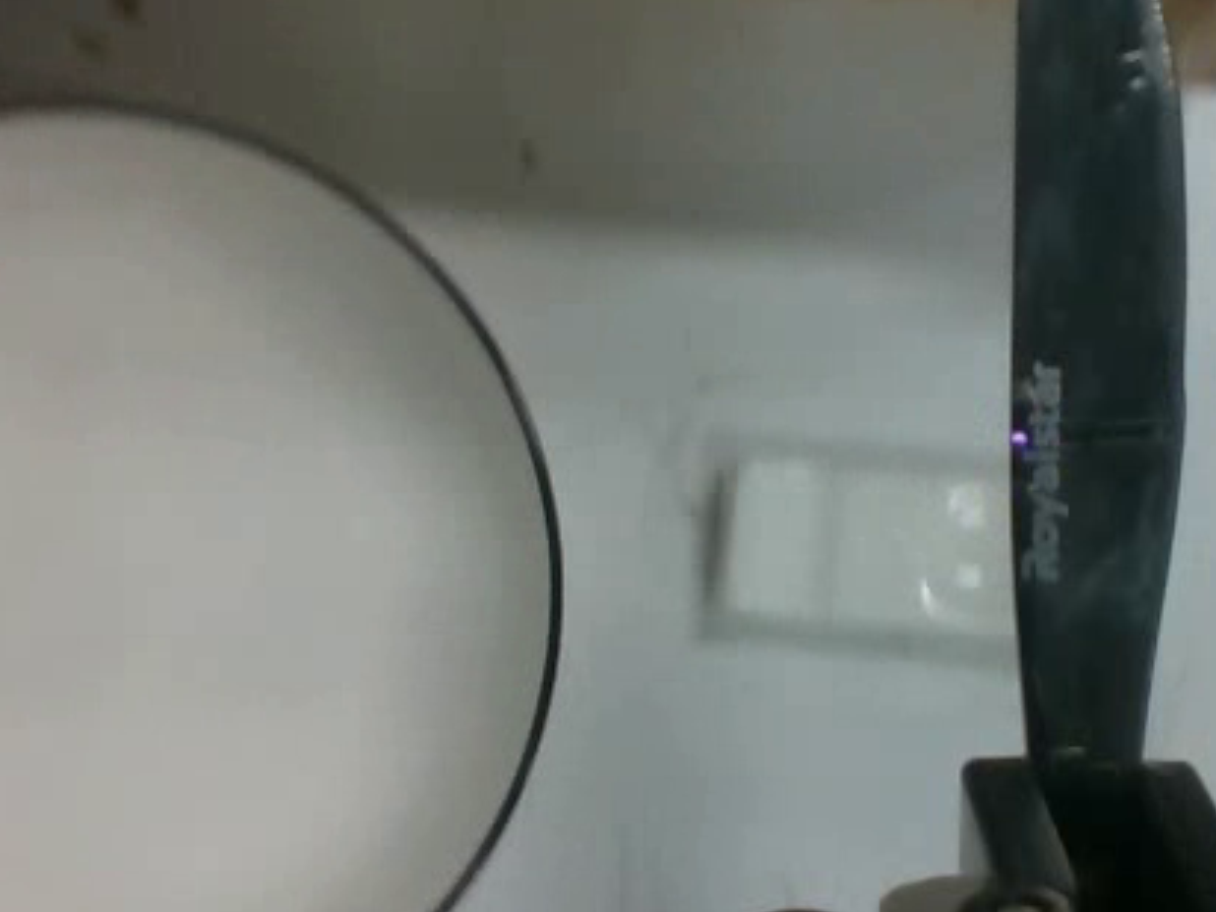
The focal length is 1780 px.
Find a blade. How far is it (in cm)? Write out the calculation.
Location: (1096, 429)
Endpoints: (1016, 295), (1182, 295)
Span in the image = 1182 − 1016 = 166 px
Actual span ≈ 1.6 cm
Distance from the camera = focal length × actual span ÷ span in the image = 1780 × 1.6 ÷ 166 = 17.2 cm
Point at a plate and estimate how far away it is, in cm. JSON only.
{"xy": [205, 568], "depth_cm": 34.7}
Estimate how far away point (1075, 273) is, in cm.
17.5
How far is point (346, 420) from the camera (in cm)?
34.9
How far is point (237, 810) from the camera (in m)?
0.344
